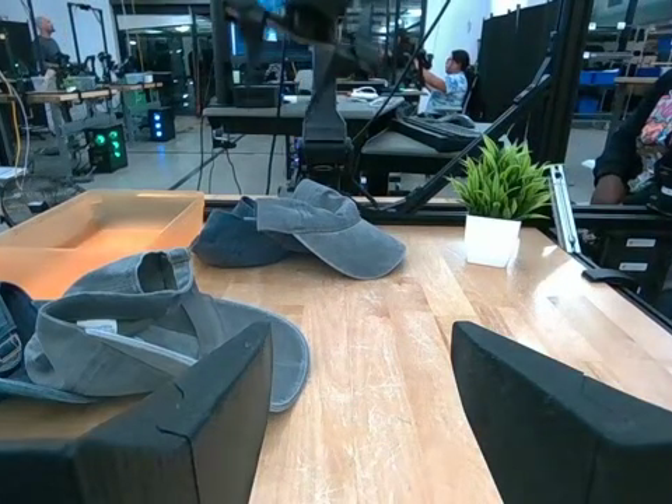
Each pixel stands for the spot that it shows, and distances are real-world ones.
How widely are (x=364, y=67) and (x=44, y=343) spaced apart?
0.422 m

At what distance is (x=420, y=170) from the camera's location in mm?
1104

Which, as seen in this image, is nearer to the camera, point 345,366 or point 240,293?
point 345,366

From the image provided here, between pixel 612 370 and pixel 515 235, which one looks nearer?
pixel 612 370

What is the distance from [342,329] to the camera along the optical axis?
45.9 cm

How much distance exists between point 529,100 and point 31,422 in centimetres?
75.0

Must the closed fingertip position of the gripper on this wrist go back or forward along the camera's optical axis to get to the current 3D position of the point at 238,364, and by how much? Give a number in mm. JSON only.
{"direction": "back", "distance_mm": 29}

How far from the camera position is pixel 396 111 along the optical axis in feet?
4.480

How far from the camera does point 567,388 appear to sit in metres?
0.071

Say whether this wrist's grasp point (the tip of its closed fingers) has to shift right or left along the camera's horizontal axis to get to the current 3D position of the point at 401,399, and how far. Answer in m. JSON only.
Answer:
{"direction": "right", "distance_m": 0.047}

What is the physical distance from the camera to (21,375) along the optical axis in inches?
13.93

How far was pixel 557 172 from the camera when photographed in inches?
28.89

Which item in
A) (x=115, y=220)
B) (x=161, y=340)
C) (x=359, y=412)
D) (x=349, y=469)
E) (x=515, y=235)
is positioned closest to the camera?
(x=349, y=469)

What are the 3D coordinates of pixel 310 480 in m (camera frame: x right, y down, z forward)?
(-0.017, 0.146, 0.287)

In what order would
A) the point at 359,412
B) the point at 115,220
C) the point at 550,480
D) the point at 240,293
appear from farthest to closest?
the point at 115,220
the point at 240,293
the point at 359,412
the point at 550,480

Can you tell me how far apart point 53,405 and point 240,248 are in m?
0.283

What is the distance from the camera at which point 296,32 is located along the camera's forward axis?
49.0 cm

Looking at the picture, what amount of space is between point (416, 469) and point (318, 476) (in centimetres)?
6.5

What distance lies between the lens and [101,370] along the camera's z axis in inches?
12.21

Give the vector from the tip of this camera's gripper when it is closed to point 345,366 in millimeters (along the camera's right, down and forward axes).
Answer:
(3, 81, 292)

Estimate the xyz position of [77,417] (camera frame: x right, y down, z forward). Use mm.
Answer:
(-196, 126, 330)

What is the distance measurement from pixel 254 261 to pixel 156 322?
0.209 m

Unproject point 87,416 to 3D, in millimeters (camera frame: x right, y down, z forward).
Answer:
(-189, 125, 332)

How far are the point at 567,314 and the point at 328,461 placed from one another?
1.090 feet

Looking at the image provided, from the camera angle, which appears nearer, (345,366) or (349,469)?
(349,469)

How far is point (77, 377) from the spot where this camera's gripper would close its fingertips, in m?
0.282

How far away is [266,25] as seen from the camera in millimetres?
527
